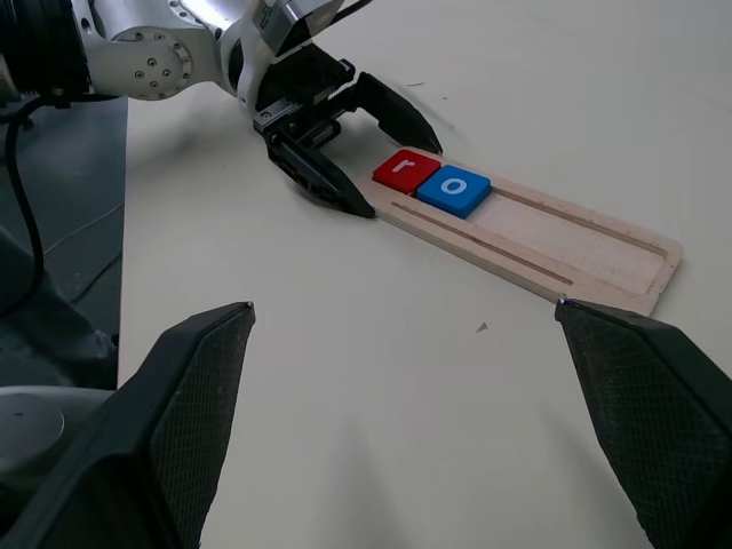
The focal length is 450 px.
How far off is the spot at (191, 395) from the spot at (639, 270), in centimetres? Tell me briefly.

As the crow flies, the spot at (639, 270) to the spot at (191, 395) is 19.7 centimetres.

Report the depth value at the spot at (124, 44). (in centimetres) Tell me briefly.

The range from the camera to the spot at (124, 44) is 27.4 centimetres.

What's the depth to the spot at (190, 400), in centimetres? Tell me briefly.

The spot at (190, 400) is at a depth of 6.7 centimetres.

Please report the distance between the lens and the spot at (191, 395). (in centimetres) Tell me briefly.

The depth of the spot at (191, 395) is 6.7 centimetres.

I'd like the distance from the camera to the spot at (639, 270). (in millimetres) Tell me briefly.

In camera coordinates, the spot at (639, 270) has a depth of 196 millimetres.

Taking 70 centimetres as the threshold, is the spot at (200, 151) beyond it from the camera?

No.

